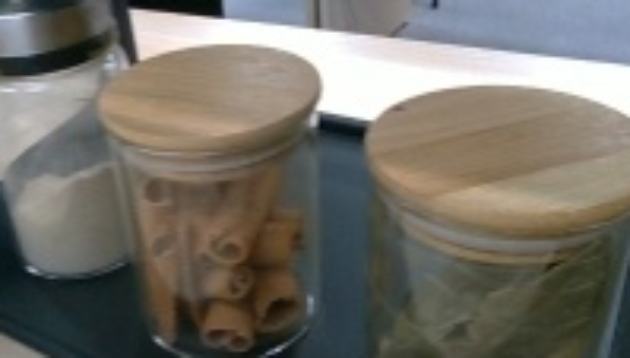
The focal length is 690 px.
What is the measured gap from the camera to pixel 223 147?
208 mm

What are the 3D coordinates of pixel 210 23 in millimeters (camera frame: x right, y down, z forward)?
(-94, -138, 615)

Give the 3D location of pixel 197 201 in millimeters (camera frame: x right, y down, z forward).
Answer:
(-38, 7, 220)

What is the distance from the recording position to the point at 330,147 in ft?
1.267

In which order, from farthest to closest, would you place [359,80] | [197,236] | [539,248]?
[359,80], [197,236], [539,248]

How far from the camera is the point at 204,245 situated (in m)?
0.228

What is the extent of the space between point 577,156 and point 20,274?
0.763ft

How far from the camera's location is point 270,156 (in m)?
0.214

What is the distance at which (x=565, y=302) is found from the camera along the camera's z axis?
18.5cm

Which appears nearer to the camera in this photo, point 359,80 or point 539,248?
point 539,248

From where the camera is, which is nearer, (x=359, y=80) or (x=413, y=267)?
(x=413, y=267)

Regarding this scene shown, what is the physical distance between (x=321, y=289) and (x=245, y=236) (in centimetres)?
6.8

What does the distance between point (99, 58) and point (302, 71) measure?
8.2 cm

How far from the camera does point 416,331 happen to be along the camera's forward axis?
201 millimetres

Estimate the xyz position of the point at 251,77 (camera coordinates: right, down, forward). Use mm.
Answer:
(-22, -34, 235)

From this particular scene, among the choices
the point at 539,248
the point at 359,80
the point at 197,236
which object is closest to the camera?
the point at 539,248

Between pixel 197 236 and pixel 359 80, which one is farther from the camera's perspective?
pixel 359 80

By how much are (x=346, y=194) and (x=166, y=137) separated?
15.4 centimetres

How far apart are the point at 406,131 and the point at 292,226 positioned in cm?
5.2

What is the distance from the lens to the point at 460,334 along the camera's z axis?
193 mm

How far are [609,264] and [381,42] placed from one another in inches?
15.24

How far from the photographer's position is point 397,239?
192mm

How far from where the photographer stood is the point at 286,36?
0.571 m
